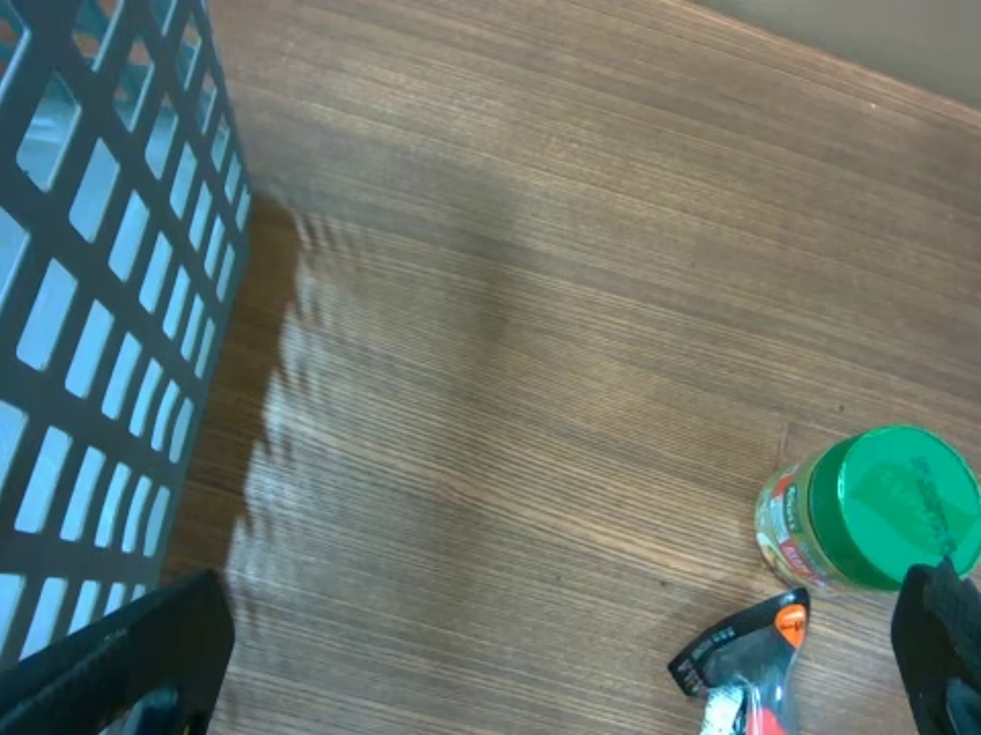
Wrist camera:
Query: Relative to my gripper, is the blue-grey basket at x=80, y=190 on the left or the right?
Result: From what I can see, left.
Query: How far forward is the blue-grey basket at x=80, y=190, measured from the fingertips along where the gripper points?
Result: 10 centimetres along the approach axis.
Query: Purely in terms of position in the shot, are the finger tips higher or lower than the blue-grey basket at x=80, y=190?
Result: The finger tips are lower in the shot.
